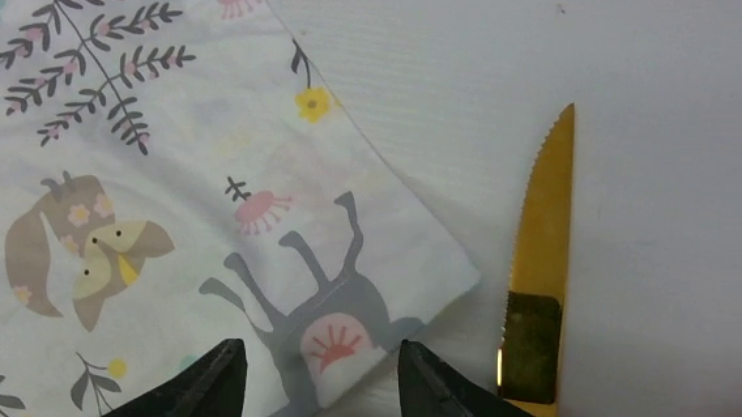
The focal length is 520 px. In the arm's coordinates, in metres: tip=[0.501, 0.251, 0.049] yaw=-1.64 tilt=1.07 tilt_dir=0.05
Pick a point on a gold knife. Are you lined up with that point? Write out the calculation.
Gold knife: at (540, 281)
Where the gripper would land, going straight down: (341, 357)
Offset right in the picture: about 0.068 m
Offset up in the picture: about 0.024 m
Picture right, in the arm's axes = (cos(yaw), sin(yaw)) = (cos(-1.64), sin(-1.64)) = (-0.069, -0.998)
Picture up, in the arm's axes = (-sin(yaw), cos(yaw)) = (0.998, -0.069)
Move = offset right * picture right + offset up * picture up = 0.068 * (-0.069, -0.998) + 0.024 * (0.998, -0.069) = (0.019, -0.070) m
New position = tip + move = (0.501, 0.251) + (0.019, -0.070) = (0.520, 0.181) m
Length of the move = sqrt(0.019^2 + (-0.070)^2) = 0.073 m
Lined up (within 0.02 m)? 0.073 >= 0.02, so no
